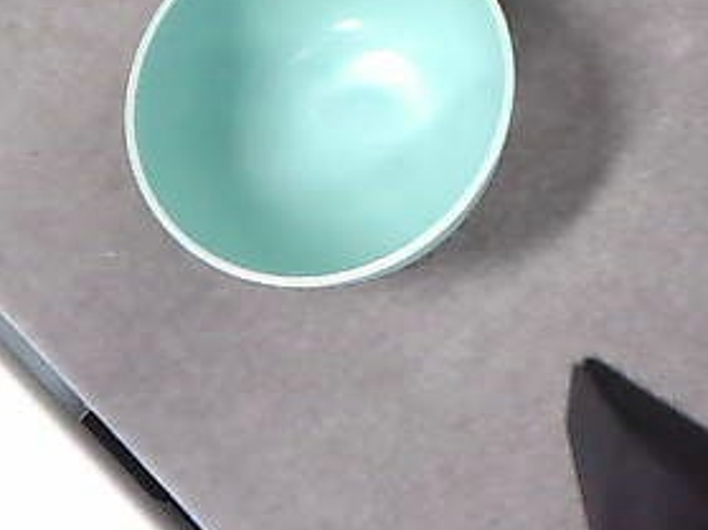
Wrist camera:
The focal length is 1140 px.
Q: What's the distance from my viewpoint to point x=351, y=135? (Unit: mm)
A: 385 millimetres
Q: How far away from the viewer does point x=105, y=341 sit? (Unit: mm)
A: 396 millimetres
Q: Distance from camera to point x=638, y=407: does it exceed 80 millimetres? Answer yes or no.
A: yes
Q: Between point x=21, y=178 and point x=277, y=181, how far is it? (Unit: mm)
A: 103 millimetres
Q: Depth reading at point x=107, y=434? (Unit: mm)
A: 402 millimetres
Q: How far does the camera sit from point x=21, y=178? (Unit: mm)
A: 417 millimetres
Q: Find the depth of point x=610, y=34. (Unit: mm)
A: 375 millimetres
